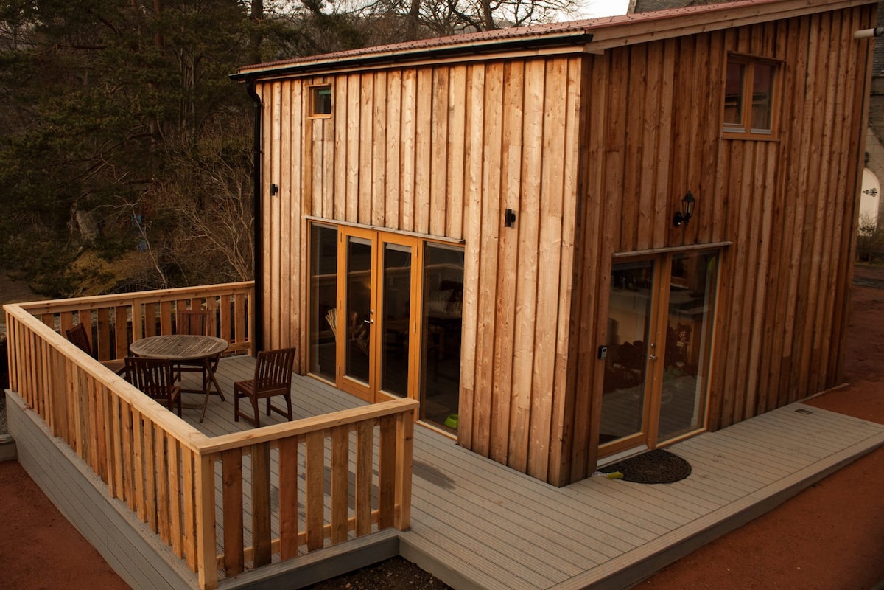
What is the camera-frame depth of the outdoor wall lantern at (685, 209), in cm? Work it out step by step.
Edge pixels: (692, 192), (675, 226)
True size across the view ≈ 32.4 cm
Size in the image = sqrt((692 - 675)^2 + (226 - 192)^2) = 38 px
Focal length ≈ 810 px
Depth = focal length * true size / size in the image = 810 * 32.4 / 38 = 690.6 cm
